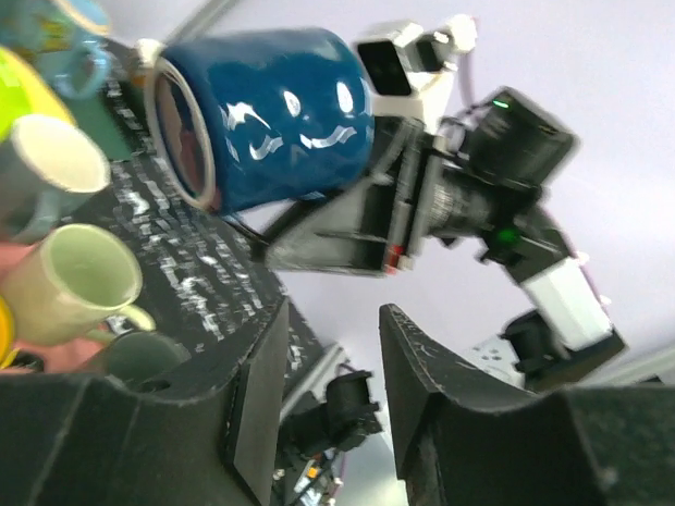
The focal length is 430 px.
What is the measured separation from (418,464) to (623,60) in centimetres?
84.2

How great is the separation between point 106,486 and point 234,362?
0.05 m

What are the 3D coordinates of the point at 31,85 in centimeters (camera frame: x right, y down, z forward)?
(-37.2, -20.3, 51.3)

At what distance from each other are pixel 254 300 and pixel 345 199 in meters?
0.51

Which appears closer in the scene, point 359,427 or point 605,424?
point 605,424

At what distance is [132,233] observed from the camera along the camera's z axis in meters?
0.57

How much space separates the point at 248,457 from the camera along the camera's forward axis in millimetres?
79

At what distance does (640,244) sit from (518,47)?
405mm

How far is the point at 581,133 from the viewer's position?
726 millimetres

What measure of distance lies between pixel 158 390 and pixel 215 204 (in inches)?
5.56

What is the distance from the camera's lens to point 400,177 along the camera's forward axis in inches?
10.36

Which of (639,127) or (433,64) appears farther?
(639,127)

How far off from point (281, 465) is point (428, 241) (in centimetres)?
47.3

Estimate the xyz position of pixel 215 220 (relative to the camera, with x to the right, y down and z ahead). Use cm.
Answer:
(-22.1, -5.9, 76.8)

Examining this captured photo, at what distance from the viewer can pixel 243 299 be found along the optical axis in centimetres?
70.9

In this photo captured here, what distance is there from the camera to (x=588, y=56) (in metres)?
0.70

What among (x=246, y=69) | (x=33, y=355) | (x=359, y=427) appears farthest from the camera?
(x=359, y=427)

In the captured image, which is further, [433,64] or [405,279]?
[405,279]

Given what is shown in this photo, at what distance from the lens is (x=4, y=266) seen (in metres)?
0.40

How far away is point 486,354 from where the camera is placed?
1.856 ft

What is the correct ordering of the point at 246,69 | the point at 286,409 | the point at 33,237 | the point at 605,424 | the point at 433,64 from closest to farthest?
1. the point at 605,424
2. the point at 246,69
3. the point at 433,64
4. the point at 33,237
5. the point at 286,409

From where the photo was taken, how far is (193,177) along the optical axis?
20.5 cm

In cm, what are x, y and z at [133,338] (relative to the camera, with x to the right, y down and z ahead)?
(-18.0, 7.6, 37.2)
